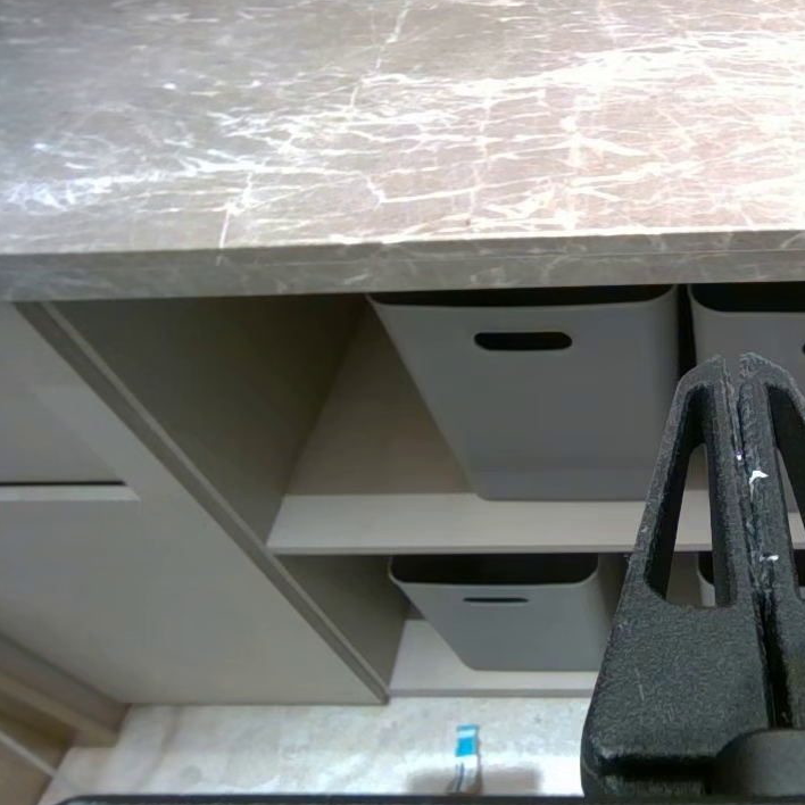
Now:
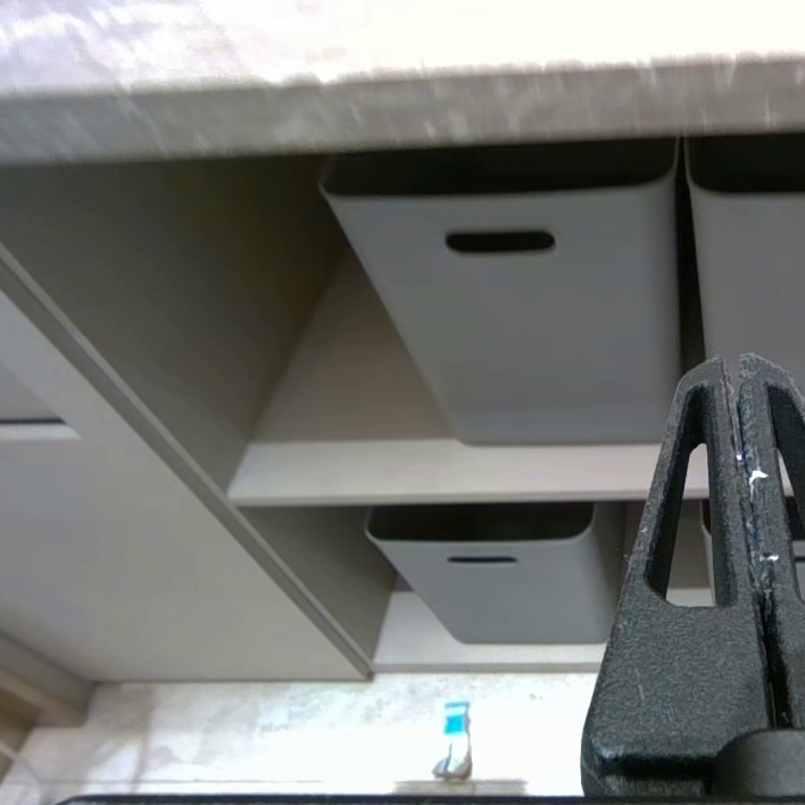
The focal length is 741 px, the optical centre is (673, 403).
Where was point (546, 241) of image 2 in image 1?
[564, 341]
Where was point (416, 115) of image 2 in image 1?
[463, 269]
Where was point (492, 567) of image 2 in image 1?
[505, 607]
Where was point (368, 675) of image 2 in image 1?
[384, 699]
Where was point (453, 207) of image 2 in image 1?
[482, 314]
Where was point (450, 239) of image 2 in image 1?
[479, 337]
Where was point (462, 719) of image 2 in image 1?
[472, 741]
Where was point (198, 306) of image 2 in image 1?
[243, 375]
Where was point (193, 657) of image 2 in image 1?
[222, 683]
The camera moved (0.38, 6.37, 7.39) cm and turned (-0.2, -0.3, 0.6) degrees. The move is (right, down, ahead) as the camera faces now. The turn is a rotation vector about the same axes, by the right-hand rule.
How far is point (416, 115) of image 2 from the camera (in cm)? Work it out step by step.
Same point in image 1: (463, 269)
Lens distortion: small
Corrected for the turn = (463, 269) rotated by (0.2, 0.3, -0.6) degrees = (466, 269)
Disparity in y = 269 - 115 = 154 px
Pixels from centre = 269 - 403 = -134 px
Depth = (focal length * move down - pixels from centre * move ahead) / disparity = (741 * 6.37 - (-134) * 7.39) / 154 = (4720.17 - (-990.26)) / 154 = 5710.43 / 154 = 37.1 cm
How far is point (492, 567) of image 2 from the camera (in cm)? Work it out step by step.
Same point in image 1: (505, 607)
Lens distortion: small
Corrected for the turn = (505, 607) rotated by (0.2, 0.3, -0.6) degrees = (511, 606)
Disparity in y = 606 - 567 = 39 px
Pixels from centre = 606 - 403 = 203 px
Depth = (focal length * move down - pixels from centre * move ahead) / disparity = (741 * 6.37 - 203 * 7.39) / 39 = (4720.17 - 1500.17) / 39 = 3220 / 39 = 82.6 cm
